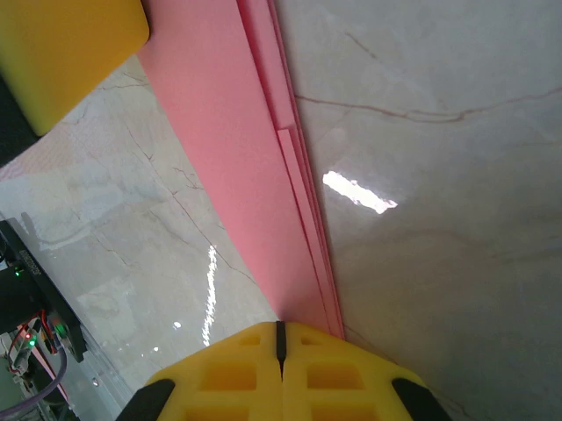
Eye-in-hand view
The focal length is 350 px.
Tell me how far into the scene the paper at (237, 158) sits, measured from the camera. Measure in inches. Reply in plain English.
Measured from the camera, the paper at (237, 158) is 3.2 inches away.
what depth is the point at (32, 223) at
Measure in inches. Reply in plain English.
The range from the camera to the point at (32, 223) is 12.0 inches.
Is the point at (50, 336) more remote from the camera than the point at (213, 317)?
yes
